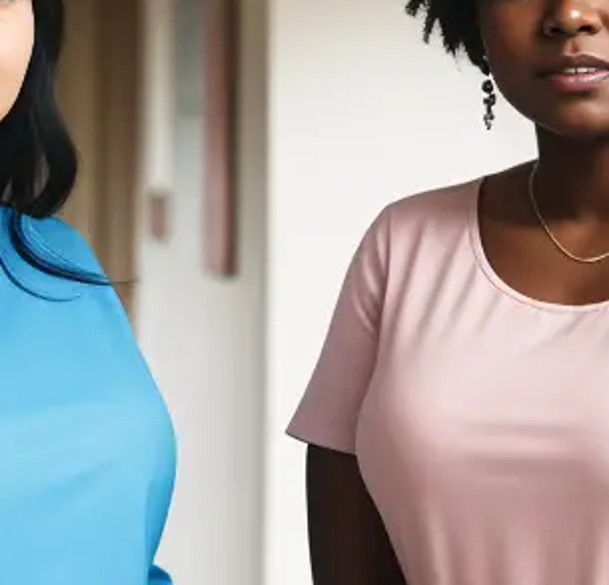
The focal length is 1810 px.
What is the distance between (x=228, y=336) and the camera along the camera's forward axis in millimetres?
4393

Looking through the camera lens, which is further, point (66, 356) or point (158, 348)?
point (158, 348)

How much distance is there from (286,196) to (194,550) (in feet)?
4.77

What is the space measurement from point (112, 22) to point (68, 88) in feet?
2.01

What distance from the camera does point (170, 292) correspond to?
17.7 ft

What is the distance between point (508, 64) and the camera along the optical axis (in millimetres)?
1513

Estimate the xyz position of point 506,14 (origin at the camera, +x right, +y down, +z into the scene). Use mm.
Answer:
(169, -232, 1506)

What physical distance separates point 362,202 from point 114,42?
10.3 ft

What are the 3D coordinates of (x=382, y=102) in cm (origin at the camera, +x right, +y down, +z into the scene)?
(17, -40, 385)

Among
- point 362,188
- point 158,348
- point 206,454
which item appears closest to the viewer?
point 362,188

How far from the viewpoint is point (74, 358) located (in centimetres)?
157

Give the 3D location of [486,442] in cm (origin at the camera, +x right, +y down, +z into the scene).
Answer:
(15, 13, 152)

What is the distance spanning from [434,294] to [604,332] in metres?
0.18

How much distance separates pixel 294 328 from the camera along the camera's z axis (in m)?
3.85

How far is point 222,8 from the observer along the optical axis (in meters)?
4.25

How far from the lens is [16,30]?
4.96 ft

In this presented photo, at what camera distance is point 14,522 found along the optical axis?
57.2 inches

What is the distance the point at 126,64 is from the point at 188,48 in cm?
207

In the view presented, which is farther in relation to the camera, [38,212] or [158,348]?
[158,348]

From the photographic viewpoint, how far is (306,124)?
3.83m

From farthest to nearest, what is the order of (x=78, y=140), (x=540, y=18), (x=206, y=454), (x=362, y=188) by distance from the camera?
(x=78, y=140) > (x=206, y=454) > (x=362, y=188) > (x=540, y=18)

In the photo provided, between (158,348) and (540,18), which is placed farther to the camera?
(158,348)

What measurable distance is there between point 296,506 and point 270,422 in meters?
0.19
